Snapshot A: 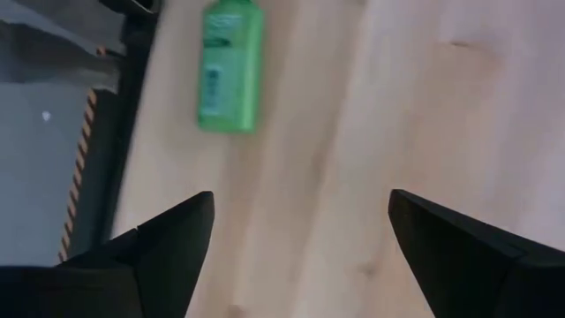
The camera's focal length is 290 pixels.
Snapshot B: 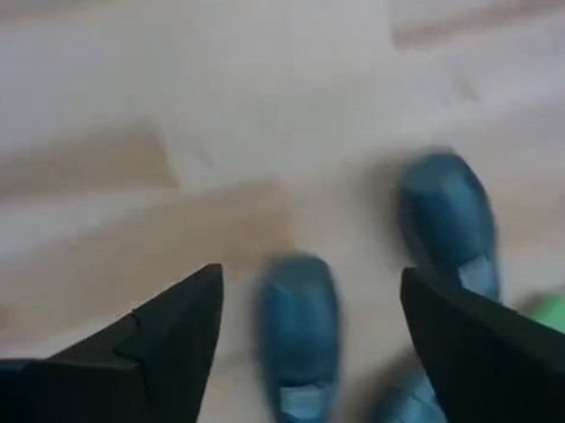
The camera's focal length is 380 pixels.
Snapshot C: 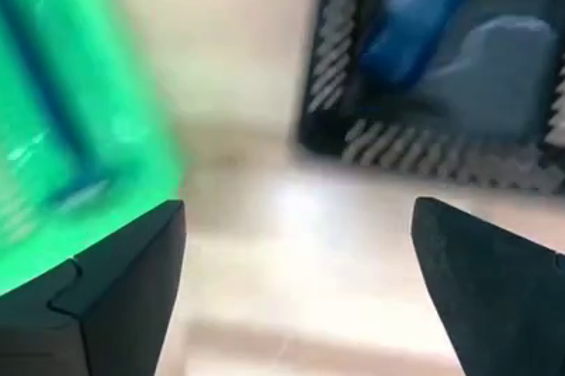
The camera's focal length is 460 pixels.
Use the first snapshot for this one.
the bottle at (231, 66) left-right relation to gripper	Left.
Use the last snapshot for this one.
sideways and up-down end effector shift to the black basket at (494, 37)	Right: 3.1 inches / up: 1.3 inches.
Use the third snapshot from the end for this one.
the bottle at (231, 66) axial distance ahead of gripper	3.2 inches.
